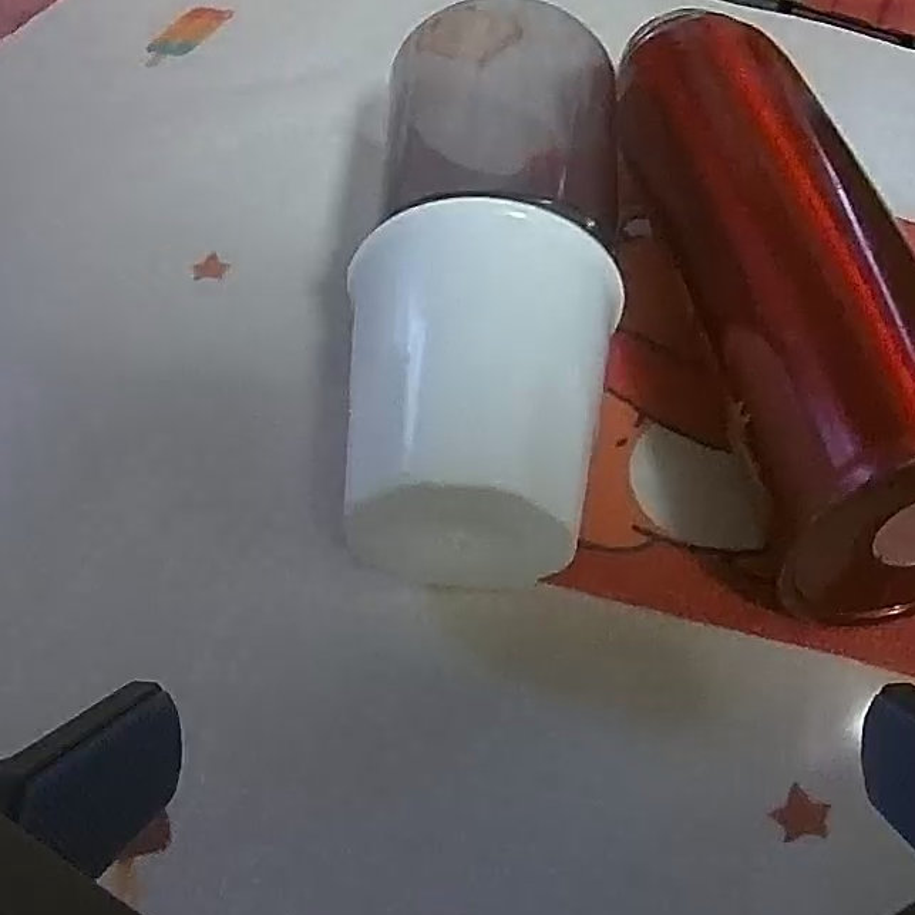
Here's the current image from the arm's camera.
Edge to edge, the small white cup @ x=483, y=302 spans 5.1 cm.
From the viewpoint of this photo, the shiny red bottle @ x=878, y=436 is 19.5 cm away.
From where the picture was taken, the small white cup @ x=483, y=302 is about 20.8 cm away.
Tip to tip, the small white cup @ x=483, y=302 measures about 8.1 cm.
